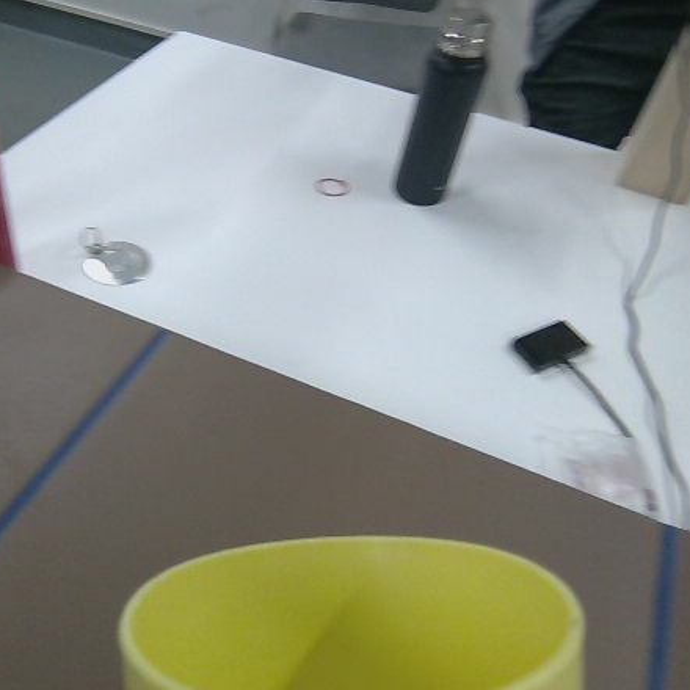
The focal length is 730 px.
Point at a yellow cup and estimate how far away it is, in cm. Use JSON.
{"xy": [369, 612], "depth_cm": 14.7}
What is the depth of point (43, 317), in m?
0.573
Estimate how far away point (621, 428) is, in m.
0.604
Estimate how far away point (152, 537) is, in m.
0.457
